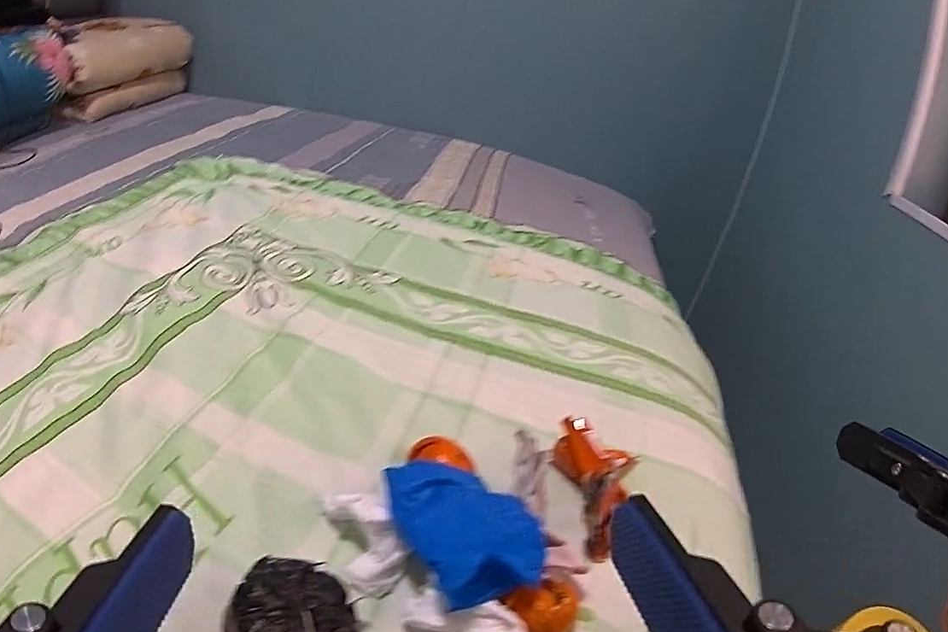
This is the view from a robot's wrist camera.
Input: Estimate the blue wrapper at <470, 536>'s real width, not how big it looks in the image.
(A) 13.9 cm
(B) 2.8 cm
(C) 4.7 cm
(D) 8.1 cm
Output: (D)
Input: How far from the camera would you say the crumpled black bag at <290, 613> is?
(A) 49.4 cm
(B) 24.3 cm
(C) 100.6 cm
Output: (B)
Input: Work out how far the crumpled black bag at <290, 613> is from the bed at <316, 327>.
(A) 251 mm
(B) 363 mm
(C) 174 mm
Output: (B)
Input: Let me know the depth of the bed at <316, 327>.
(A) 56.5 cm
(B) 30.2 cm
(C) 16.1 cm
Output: (A)
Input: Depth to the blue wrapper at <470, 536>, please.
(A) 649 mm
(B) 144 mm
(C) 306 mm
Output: (C)
